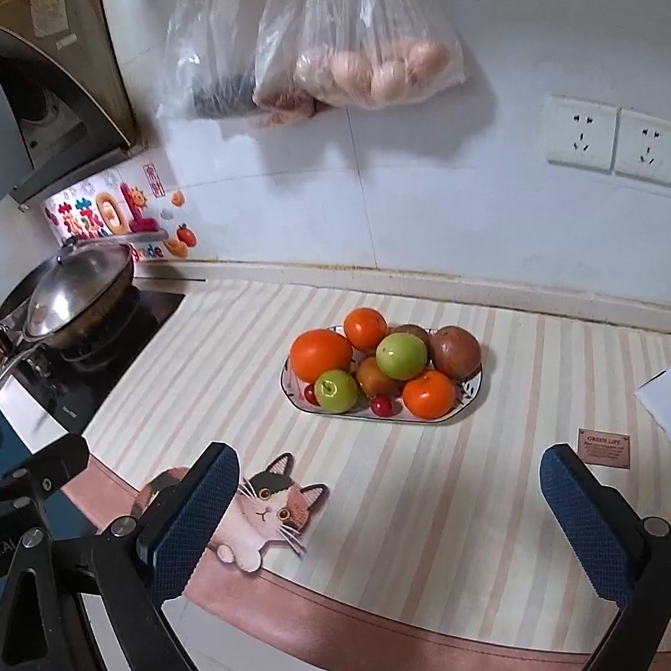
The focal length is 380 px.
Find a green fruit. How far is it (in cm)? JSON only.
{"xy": [402, 353], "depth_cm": 42.5}
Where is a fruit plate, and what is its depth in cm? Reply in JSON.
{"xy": [291, 384], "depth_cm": 51.3}
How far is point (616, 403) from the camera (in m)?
0.437
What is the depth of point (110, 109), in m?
0.434
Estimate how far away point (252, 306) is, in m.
0.692
